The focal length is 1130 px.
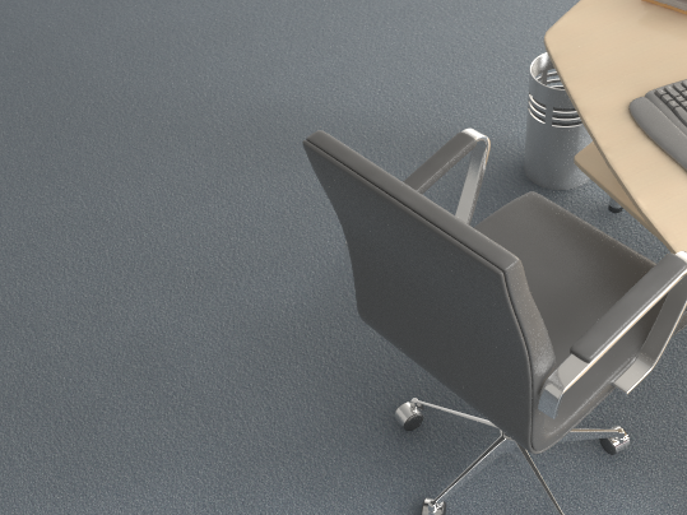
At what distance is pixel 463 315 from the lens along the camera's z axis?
2062 mm

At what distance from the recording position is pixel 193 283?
328 cm

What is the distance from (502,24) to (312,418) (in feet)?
6.24

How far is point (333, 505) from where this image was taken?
2.71 metres

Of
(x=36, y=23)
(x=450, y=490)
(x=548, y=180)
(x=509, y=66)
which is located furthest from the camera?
(x=36, y=23)

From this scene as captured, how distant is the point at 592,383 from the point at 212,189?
166cm

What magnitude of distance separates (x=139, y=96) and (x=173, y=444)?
1.57m

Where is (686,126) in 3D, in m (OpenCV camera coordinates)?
(0.73, -0.28, 2.47)

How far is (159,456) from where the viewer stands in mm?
2838

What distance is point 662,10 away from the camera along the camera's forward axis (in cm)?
283

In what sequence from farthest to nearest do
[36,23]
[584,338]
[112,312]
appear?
[36,23] → [112,312] → [584,338]

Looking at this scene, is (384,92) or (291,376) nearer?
(291,376)

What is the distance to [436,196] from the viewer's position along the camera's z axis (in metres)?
3.50

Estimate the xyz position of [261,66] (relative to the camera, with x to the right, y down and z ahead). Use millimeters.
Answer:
(-296, -691, 4076)

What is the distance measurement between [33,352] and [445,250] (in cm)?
165

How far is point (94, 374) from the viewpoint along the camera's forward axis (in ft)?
10.0

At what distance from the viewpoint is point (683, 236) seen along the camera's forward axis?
225cm

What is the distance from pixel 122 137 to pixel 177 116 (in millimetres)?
206

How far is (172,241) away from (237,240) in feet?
0.66

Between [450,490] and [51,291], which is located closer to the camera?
[450,490]

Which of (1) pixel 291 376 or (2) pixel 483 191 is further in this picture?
(2) pixel 483 191

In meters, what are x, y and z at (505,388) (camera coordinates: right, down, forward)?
(0.30, 0.24, 2.11)

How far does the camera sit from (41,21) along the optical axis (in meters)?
4.42
